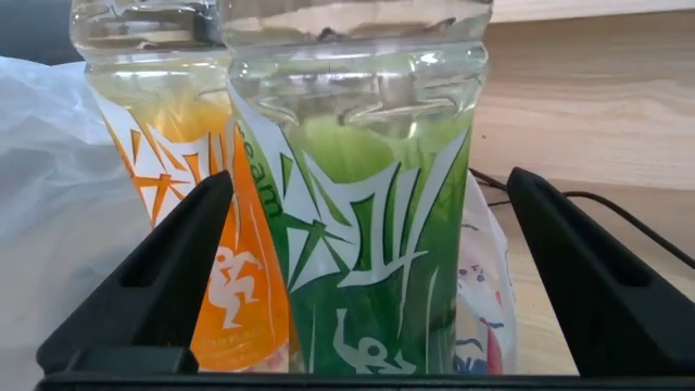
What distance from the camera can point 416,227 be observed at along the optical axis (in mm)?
85

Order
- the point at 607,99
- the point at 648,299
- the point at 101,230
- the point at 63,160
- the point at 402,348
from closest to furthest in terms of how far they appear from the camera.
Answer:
1. the point at 648,299
2. the point at 402,348
3. the point at 63,160
4. the point at 101,230
5. the point at 607,99

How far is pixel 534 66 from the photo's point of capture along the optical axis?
34.0 centimetres

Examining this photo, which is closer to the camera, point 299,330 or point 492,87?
point 299,330

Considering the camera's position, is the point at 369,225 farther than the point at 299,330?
No

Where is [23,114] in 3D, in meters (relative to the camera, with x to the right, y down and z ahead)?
(-0.150, -0.037, 0.162)

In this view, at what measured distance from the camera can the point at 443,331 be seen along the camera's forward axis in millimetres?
110

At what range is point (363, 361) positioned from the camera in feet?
0.33

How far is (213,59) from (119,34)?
0.03 meters

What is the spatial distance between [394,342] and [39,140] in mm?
194

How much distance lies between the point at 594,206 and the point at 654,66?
5.22 inches

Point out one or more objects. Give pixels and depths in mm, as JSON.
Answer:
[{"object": "green bottle", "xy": [369, 270], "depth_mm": 89}]

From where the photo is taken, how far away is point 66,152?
0.18 meters

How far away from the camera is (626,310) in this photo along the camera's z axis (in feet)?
0.23

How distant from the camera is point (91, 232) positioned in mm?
212

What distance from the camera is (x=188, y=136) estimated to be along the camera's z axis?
0.402 feet

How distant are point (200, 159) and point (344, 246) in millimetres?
71

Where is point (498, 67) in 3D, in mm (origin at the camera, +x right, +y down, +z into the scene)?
(150, -125, 350)
